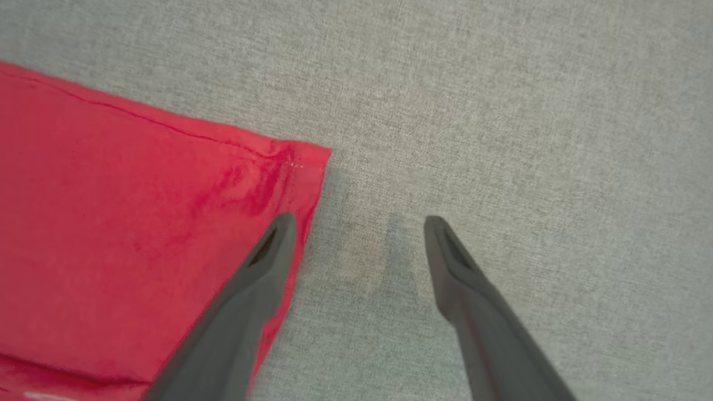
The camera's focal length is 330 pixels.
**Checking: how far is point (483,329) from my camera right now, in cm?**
Point (483,329) sits 7.0cm from the camera.

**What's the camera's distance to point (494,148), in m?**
From the viewpoint of this photo, point (494,148) is 0.160m away.

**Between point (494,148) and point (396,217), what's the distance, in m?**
The distance separating point (494,148) and point (396,217) is roughly 0.059m.

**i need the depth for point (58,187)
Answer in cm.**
In camera coordinates, point (58,187) has a depth of 13.9cm.

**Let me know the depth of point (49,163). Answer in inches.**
Seen from the camera, point (49,163) lies at a depth of 5.4in.

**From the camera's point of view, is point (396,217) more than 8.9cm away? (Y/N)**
Y

